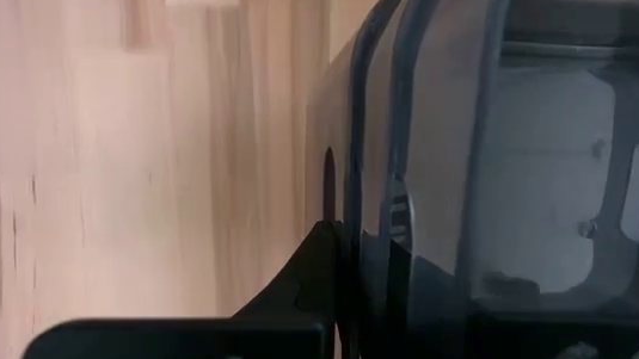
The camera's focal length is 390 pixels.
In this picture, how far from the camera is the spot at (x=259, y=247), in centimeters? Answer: 23.5 centimeters
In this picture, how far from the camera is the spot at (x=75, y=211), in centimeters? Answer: 20.4 centimeters
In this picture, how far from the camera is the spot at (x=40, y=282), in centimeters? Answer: 20.2 centimeters
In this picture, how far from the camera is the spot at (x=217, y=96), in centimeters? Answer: 22.0 centimeters
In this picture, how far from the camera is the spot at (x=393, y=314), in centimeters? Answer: 7.0 centimeters
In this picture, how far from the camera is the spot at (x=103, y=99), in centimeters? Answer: 20.3 centimeters
